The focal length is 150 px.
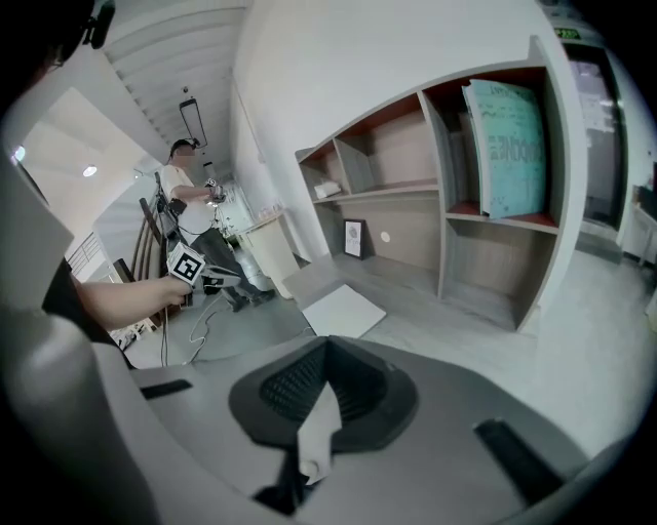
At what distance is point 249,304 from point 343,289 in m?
1.434

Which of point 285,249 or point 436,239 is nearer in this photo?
point 436,239

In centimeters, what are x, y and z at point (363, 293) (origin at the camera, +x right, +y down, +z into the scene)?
(13.5, 12.3, 57.6)

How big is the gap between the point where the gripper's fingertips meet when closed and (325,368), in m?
0.026

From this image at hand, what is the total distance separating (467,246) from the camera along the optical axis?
1.267 ft

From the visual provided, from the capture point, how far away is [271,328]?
1203 millimetres

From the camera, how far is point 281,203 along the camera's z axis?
1580 mm

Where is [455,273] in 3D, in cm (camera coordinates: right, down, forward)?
(44.3, 4.0, 45.1)

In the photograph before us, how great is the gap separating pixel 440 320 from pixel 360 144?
649 mm

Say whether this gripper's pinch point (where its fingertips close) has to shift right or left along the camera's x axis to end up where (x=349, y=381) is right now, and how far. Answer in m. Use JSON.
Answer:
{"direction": "right", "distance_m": 0.020}

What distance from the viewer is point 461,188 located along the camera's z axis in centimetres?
32.4

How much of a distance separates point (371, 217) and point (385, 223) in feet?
0.263

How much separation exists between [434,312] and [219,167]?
5.457m

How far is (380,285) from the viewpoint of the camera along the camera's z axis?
1.916ft

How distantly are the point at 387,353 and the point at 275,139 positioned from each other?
1418mm

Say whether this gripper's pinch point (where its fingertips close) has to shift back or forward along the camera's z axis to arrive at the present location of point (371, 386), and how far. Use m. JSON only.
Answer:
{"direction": "back", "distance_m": 0.041}

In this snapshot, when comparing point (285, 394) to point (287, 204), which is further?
point (287, 204)

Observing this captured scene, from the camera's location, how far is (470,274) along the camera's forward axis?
0.411 metres

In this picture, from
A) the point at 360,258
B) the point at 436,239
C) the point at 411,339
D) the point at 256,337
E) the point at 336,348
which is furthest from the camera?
the point at 256,337

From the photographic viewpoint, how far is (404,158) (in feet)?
1.364

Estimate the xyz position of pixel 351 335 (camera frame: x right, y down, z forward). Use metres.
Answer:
(0.068, 0.218, 0.427)

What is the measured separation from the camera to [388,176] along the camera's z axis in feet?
1.651

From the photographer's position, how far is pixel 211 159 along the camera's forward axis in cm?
288.0

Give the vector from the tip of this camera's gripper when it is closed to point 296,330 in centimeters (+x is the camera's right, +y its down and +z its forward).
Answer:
(-24.3, 47.9, 101.3)

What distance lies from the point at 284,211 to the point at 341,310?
141.2cm

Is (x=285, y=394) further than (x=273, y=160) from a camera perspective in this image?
No

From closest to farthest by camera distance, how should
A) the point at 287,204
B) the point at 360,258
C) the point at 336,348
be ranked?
the point at 336,348
the point at 360,258
the point at 287,204
